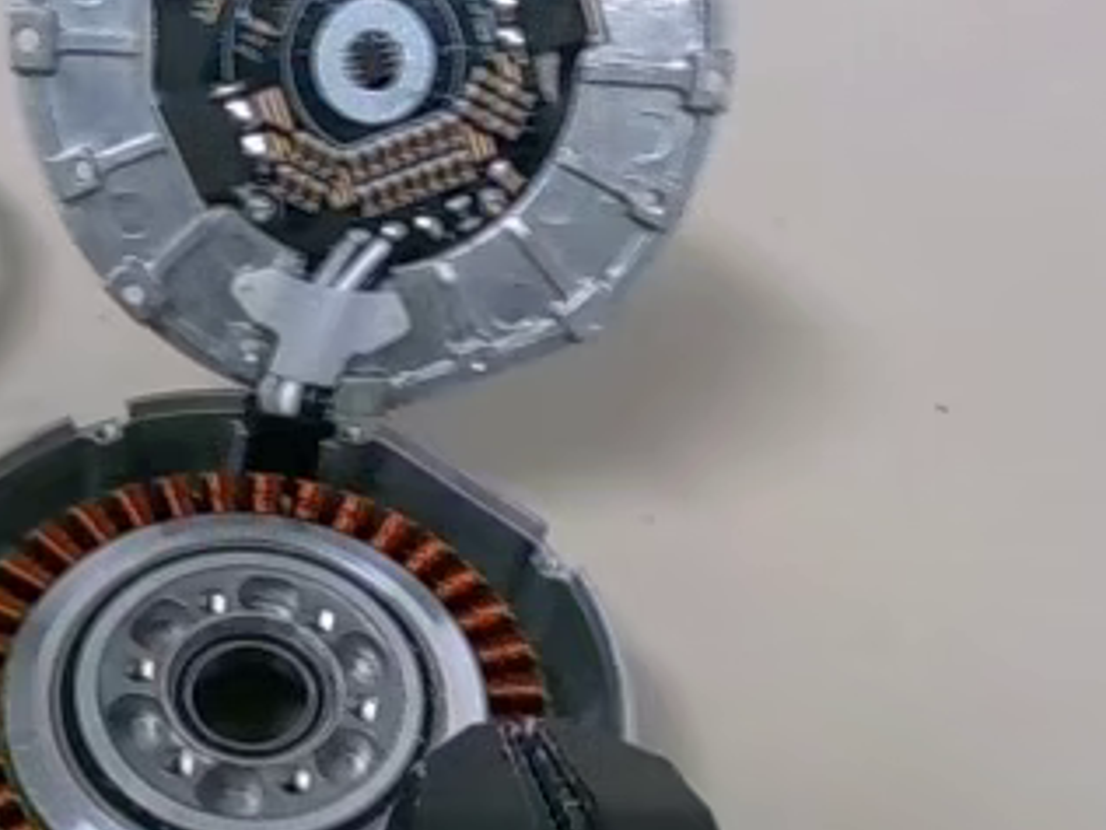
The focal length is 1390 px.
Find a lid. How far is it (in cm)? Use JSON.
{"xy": [369, 50], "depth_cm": 17.7}
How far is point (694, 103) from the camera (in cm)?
17.6
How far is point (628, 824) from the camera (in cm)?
7.6
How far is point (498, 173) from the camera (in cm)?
18.2
